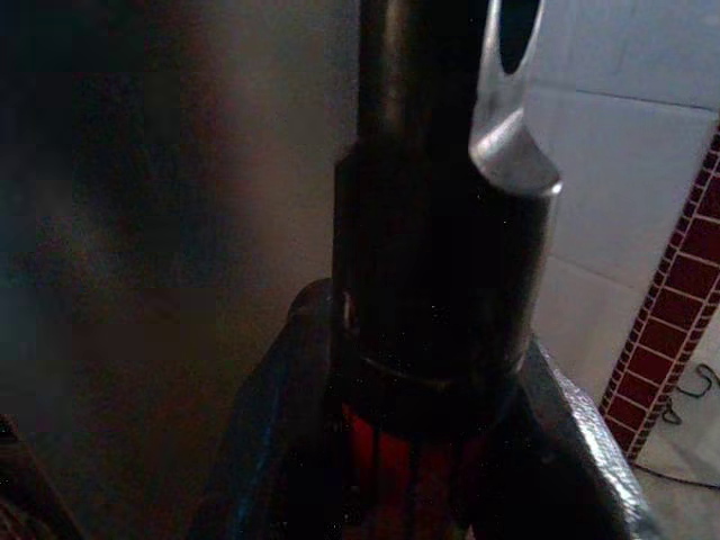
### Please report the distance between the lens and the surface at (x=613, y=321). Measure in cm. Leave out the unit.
64

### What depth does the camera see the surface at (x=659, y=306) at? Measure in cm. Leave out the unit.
58

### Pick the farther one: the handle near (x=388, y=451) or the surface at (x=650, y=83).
surface at (x=650, y=83)

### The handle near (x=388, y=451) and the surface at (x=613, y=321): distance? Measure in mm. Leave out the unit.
674

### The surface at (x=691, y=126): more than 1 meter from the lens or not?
No.

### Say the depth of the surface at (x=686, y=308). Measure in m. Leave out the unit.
0.56

